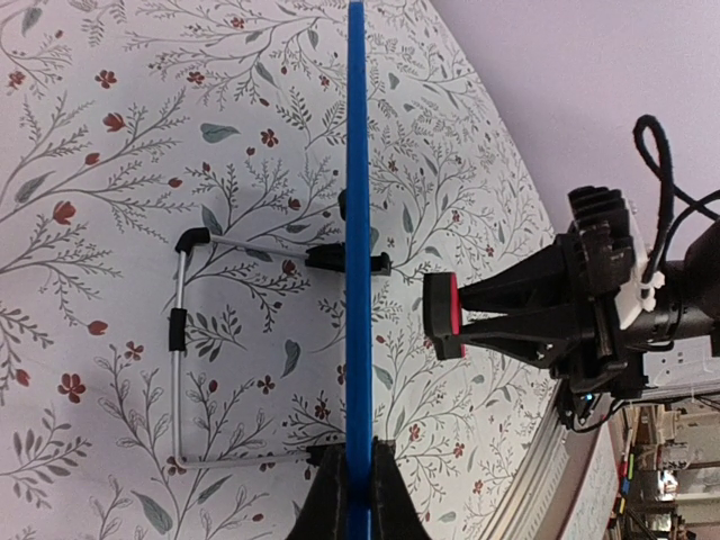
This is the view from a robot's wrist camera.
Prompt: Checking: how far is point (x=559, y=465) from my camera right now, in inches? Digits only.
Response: 19

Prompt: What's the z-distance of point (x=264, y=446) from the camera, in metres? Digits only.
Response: 0.24

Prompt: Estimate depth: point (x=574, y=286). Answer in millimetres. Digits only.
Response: 198

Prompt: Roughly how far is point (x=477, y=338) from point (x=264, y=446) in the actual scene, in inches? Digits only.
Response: 6

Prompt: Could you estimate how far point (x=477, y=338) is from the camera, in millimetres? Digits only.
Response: 223

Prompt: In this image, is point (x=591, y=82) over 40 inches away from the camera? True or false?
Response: False

